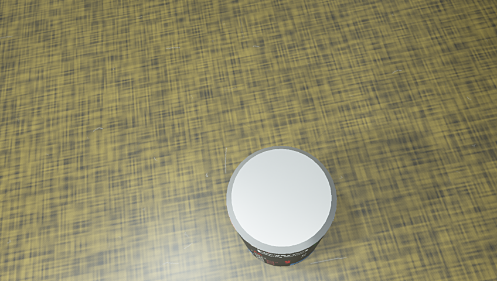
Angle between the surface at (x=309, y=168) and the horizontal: 0 deg
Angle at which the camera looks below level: 67 deg
